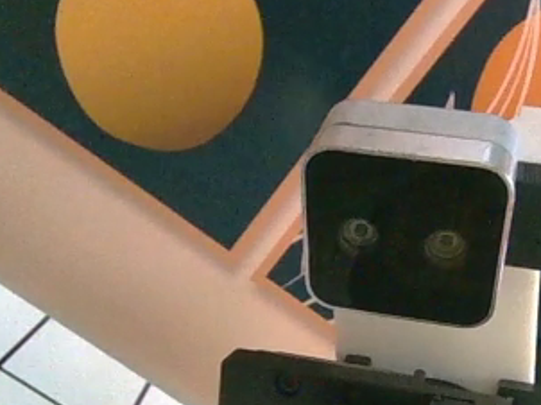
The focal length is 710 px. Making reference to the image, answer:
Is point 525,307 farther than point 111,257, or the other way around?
point 111,257

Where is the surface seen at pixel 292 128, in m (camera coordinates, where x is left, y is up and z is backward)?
(-0.022, 0.067, -0.656)

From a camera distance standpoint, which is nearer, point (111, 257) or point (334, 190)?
point (334, 190)

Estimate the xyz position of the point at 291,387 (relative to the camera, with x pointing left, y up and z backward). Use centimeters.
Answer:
(-0.5, -4.4, -16.7)

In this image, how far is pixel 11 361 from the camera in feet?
1.797

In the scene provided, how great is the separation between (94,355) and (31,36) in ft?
0.918

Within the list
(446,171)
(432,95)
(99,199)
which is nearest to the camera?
(446,171)

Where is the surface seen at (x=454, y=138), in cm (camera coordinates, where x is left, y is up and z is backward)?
(-3.6, 1.3, -13.9)

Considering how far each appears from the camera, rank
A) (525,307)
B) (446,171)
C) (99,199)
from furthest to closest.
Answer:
(99,199) → (525,307) → (446,171)

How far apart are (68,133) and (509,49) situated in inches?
15.83

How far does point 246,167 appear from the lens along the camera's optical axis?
2.193 feet

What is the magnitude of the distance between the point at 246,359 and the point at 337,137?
0.198 feet

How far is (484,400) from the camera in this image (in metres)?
0.156

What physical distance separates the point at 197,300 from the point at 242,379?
1.767 ft

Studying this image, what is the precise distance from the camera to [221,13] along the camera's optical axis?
0.638m

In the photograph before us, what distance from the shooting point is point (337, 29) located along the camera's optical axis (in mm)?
631

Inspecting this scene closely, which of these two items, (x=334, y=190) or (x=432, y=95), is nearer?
(x=334, y=190)

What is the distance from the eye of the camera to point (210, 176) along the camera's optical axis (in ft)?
2.210

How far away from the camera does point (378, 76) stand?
2.088 feet

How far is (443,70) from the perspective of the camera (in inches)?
24.76

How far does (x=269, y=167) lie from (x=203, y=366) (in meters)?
0.213

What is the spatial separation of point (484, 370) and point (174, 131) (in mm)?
524

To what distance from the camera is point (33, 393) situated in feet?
1.743
